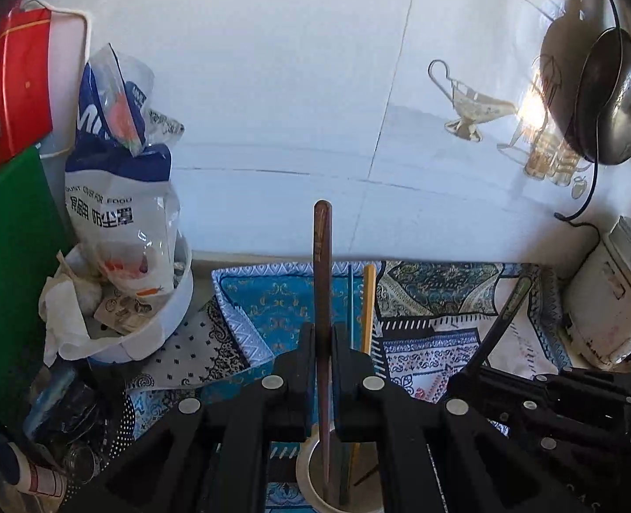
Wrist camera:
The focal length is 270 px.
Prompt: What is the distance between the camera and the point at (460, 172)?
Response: Roughly 286 millimetres.

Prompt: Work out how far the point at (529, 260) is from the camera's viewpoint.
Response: Around 398 millimetres.

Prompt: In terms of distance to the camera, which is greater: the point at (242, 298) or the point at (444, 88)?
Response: Probably the point at (242, 298).

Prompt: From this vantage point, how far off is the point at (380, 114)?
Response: Somewhere near 243 millimetres.

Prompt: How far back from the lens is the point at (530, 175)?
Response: I'd say 280 millimetres.

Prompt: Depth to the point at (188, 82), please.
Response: Approximately 207 millimetres.

